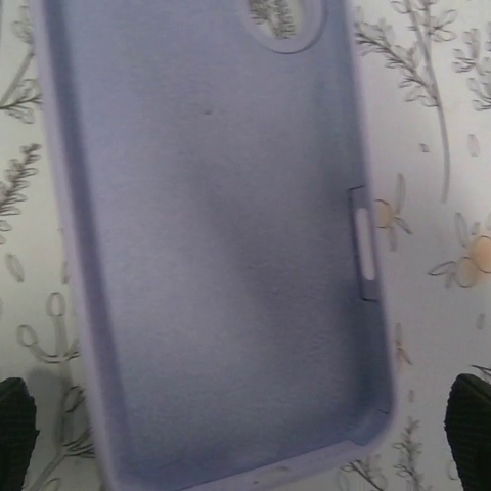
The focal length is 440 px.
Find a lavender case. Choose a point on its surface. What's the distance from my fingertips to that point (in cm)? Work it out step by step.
Where the fingertips would meet: at (244, 405), depth ≈ 9.5 cm
Lavender case: at (203, 117), depth ≈ 10.9 cm
Ahead = object depth - fingertip depth = 10.9 - 9.5 = 1.4 cm
Right of the fingertips ≈ -1.0 cm
Down from the fingertips ≈ -6.7 cm
Straight-line distance = √(ahead² + right² + down²) = √(1.4² + (-1.0)² + (-6.7)²) = 6.9 cm
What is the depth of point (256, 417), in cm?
11.6
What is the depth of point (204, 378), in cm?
11.1
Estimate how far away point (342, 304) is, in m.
0.12
